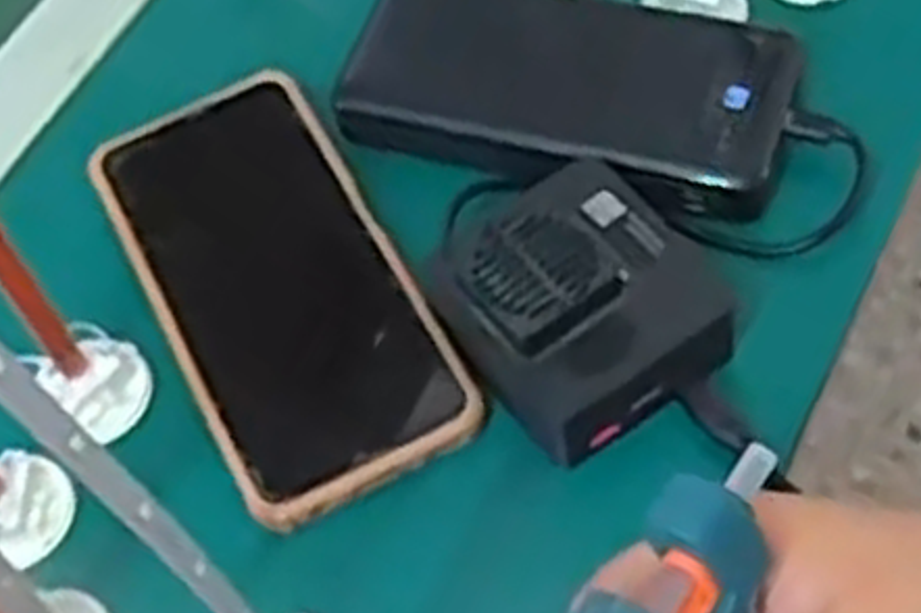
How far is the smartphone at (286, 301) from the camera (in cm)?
51.2
